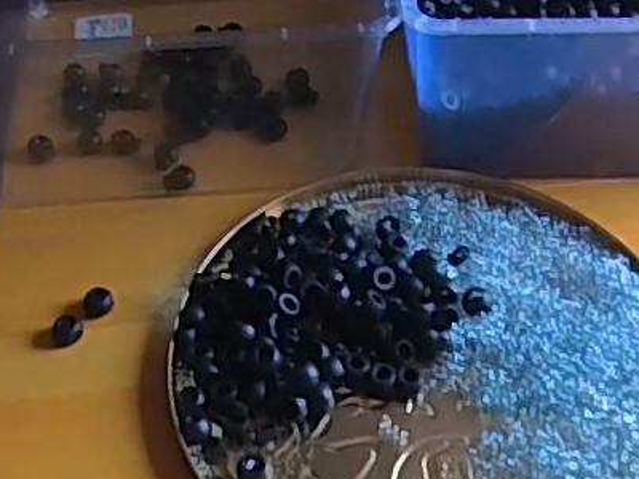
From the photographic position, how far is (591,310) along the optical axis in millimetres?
528

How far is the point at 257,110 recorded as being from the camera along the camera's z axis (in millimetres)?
667

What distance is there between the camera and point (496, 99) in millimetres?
577

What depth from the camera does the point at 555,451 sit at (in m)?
0.479

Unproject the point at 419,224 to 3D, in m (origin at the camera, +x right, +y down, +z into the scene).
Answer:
(0.064, -0.010, 0.578)

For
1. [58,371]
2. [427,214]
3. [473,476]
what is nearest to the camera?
[473,476]

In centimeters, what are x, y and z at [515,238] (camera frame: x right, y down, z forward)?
(12.5, -0.1, 57.6)

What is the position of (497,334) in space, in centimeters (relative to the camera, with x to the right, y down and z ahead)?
(10.2, 5.4, 51.7)

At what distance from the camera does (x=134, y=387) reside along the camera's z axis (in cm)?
51.7

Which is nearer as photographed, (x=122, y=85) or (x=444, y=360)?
(x=444, y=360)

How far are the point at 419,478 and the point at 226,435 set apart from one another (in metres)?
0.105

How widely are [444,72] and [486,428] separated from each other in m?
0.230

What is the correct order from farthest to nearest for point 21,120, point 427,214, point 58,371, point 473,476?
point 21,120
point 427,214
point 58,371
point 473,476

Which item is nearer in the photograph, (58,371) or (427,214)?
(58,371)

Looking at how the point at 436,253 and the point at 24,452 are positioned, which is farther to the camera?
the point at 436,253

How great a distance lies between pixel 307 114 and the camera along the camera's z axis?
26.31 inches

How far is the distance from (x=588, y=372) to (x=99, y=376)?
0.914 feet

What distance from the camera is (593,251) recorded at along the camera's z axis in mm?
566

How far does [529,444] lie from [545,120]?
21.4cm

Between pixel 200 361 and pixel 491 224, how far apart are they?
0.693 feet

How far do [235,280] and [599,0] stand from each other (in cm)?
36.1

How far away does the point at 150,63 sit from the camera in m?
0.706

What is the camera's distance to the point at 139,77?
69.1cm
